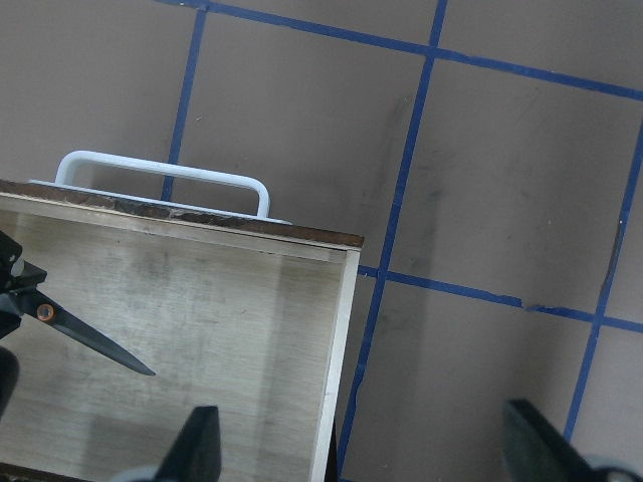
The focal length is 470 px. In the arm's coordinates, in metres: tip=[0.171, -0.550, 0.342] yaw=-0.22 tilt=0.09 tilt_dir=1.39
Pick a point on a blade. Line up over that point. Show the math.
Blade: at (32, 300)
Going straight down, the gripper lands at: (343, 318)
Offset right in the image ≈ -0.198 m
Offset up in the image ≈ 0.024 m
Image right, in the arm's axes = (cos(yaw), sin(yaw)) = (cos(-0.22), sin(-0.22)) = (0.976, -0.218)
Image up, in the arm's axes = (-sin(yaw), cos(yaw)) = (0.218, 0.976)
Move = offset right × image right + offset up × image up = -0.198 × (0.976, -0.218) + 0.024 × (0.218, 0.976) = (-0.188, 0.067) m
Target = tip + move = (0.171, -0.550) + (-0.188, 0.067) = (-0.017, -0.483) m
Distance to move = √((-0.188)² + 0.067²) = 0.200 m
Lined up already (within 0.02 m)? 0.200 ≥ 0.02, so no
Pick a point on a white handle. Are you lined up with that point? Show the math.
White handle: at (76, 158)
Going straight down, the gripper lands at: (343, 318)
Offset right in the image ≈ -0.201 m
Offset up in the image ≈ 0.126 m
Image right, in the arm's axes = (cos(yaw), sin(yaw)) = (cos(-0.22), sin(-0.22)) = (0.976, -0.218)
Image up, in the arm's axes = (-sin(yaw), cos(yaw)) = (0.218, 0.976)
Move = offset right × image right + offset up × image up = -0.201 × (0.976, -0.218) + 0.126 × (0.218, 0.976) = (-0.169, 0.167) m
Target = tip + move = (0.171, -0.550) + (-0.169, 0.167) = (0.002, -0.383) m
Distance to move = √((-0.169)² + 0.167²) = 0.238 m
Lined up (within 0.02 m)? 0.238 ≥ 0.02, so no
